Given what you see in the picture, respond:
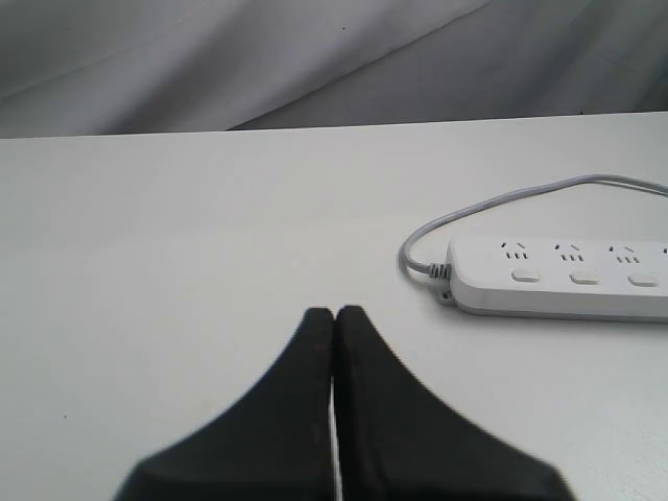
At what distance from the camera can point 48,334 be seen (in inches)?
15.33

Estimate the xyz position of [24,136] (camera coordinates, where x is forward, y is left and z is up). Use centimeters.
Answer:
(89.1, 52.8, 15.7)

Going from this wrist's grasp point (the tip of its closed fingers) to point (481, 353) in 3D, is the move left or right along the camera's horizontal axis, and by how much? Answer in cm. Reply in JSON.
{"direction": "right", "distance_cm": 10.6}

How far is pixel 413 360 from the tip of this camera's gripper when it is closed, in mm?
260

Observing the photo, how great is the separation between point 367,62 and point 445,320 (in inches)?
26.19

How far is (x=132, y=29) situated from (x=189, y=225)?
0.475 m

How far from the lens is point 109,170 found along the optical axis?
607 mm

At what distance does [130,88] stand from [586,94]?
889 mm

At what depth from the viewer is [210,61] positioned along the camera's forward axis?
2.896 feet

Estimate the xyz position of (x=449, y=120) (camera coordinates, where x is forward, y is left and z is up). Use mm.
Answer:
(1058, -241, 220)

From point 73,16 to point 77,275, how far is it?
1.742 ft

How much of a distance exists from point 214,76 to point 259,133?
0.267 meters

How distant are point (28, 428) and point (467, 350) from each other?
0.293 m

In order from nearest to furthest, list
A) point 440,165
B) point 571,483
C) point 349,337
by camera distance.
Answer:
point 349,337 → point 571,483 → point 440,165

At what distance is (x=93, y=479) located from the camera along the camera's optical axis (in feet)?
0.970

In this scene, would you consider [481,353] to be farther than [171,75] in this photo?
No

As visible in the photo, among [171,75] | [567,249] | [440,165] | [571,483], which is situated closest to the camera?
[571,483]

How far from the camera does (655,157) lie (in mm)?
628

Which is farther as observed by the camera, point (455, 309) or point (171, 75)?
point (171, 75)

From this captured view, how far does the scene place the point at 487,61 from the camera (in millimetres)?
993

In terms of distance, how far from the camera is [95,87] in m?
0.865

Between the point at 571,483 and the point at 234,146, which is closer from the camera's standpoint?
the point at 571,483

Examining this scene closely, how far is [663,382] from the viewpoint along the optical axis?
34.8 centimetres

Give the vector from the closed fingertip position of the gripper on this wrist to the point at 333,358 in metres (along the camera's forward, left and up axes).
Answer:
(-0.021, 0.001, 0.007)

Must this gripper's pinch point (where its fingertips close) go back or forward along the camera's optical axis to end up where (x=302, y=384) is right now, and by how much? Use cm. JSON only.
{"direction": "back", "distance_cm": 3.9}

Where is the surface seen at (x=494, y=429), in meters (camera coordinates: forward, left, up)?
(0.320, -0.100, -0.125)

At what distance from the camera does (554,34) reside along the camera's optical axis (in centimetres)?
98.4
